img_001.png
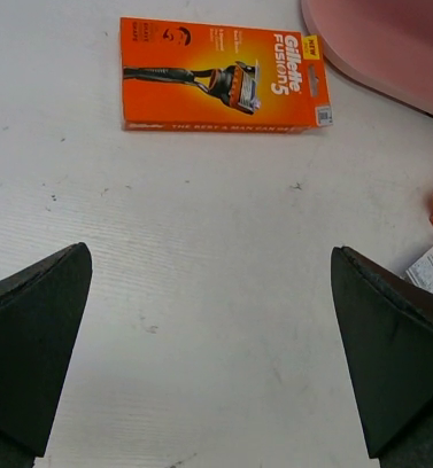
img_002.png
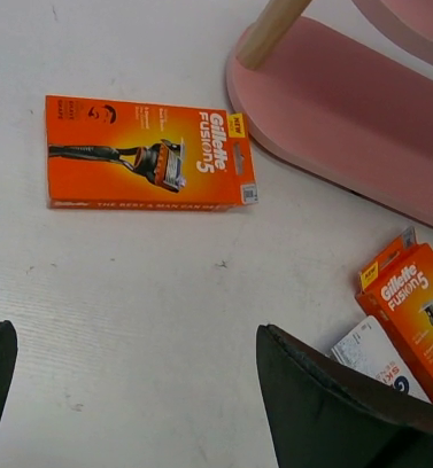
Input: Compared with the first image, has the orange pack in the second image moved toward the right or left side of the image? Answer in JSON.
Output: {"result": "left"}
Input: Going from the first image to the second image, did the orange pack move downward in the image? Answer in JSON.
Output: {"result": "yes"}
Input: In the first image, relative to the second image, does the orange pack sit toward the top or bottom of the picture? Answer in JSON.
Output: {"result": "top"}
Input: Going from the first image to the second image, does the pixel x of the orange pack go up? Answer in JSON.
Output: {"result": "no"}
